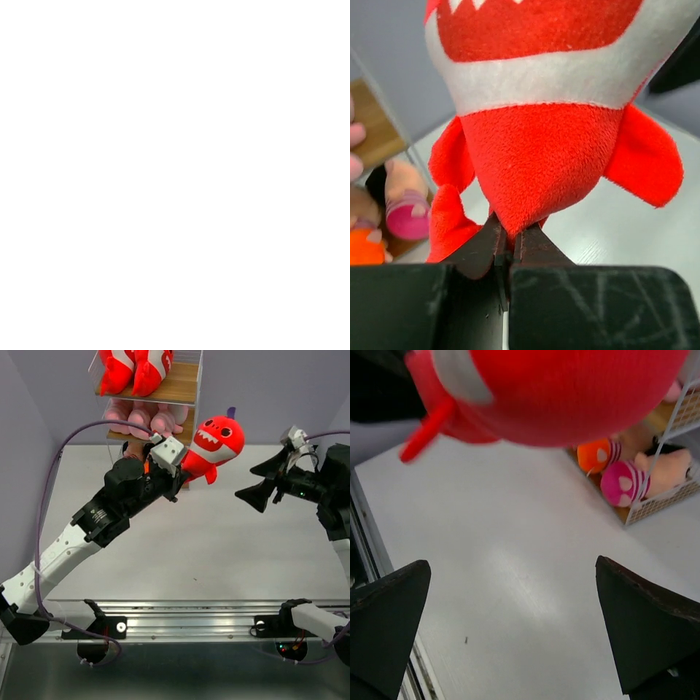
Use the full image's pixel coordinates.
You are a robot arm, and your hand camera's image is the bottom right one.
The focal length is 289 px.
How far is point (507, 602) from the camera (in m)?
0.540
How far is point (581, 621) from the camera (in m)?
0.507
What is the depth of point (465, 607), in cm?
54.6
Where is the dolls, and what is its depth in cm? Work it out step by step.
Pixel: (630, 474)
Endpoints: (638, 452), (654, 496)
Span in the image = sqrt((654 - 638)^2 + (496 - 452)^2) = 47 px
Physical span: about 8.8 cm
Depth = focal length * physical span / span in the image = 289 * 8.8 / 47 = 54.1 cm
